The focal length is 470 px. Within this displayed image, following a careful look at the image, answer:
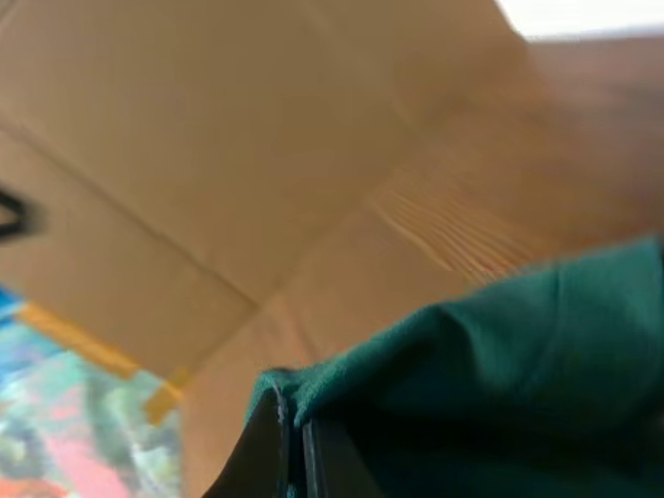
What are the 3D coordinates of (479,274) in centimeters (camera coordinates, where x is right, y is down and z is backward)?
(14.7, 2.6, -48.5)

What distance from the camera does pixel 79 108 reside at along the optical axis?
628mm

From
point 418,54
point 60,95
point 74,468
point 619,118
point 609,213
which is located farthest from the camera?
point 74,468

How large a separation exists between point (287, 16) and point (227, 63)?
10.6 cm

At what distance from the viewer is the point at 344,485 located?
62 millimetres

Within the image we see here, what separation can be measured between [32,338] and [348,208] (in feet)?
1.84

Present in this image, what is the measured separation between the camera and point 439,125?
2.424ft

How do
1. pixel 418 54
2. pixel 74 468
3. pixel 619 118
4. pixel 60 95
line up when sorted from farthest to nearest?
pixel 74 468 > pixel 418 54 > pixel 60 95 > pixel 619 118

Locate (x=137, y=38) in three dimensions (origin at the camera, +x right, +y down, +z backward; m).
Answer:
(-0.262, -0.284, -0.616)

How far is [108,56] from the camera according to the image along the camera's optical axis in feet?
2.01

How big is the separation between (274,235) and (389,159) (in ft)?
0.73

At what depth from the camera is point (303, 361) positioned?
60.1 centimetres

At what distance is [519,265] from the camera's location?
458mm

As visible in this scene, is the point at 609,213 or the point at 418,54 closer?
the point at 609,213

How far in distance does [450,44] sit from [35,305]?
0.76 metres

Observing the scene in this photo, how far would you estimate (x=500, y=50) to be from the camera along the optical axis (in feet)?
2.46

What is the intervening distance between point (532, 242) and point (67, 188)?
61.4 cm

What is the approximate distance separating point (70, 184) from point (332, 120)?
1.317 ft

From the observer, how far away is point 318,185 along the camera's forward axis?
0.76 metres

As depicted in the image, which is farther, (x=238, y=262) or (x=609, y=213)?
(x=238, y=262)

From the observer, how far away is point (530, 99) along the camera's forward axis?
0.61 m

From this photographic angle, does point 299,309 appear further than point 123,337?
No

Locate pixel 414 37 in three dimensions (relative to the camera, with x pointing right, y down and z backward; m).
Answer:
(0.122, -0.317, -0.717)
